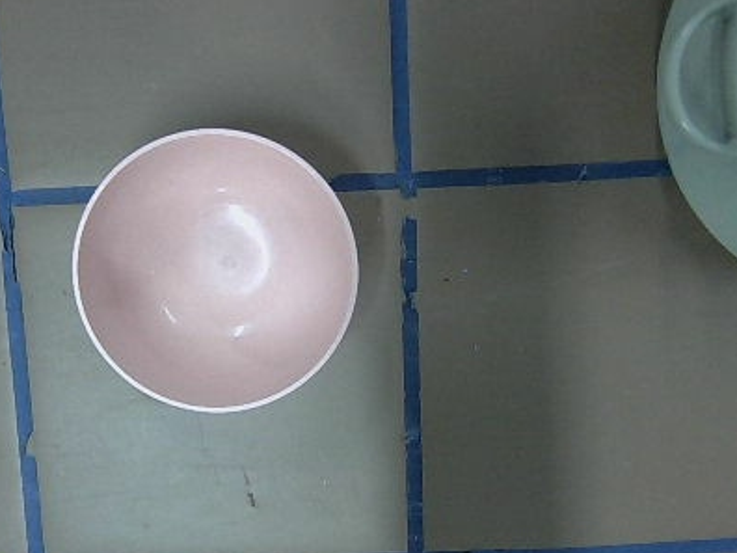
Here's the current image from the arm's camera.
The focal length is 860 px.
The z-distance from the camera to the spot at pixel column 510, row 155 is 52 centimetres.
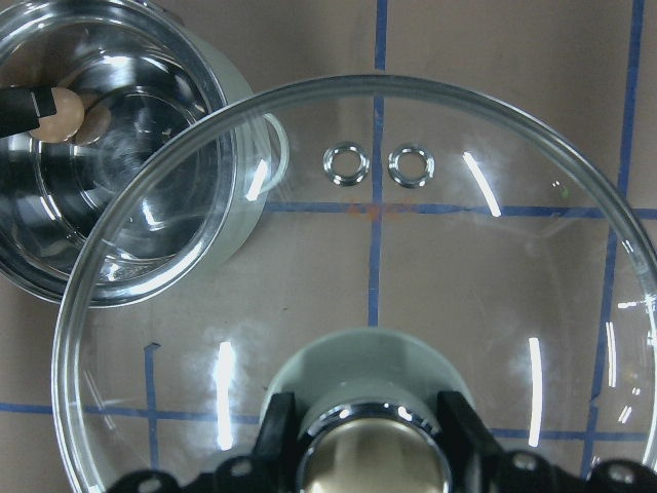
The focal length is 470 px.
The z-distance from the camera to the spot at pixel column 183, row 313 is 51 centimetres.
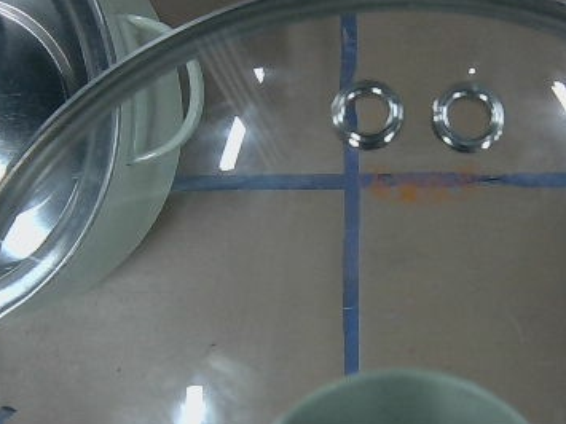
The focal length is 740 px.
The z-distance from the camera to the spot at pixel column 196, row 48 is 19 centimetres.
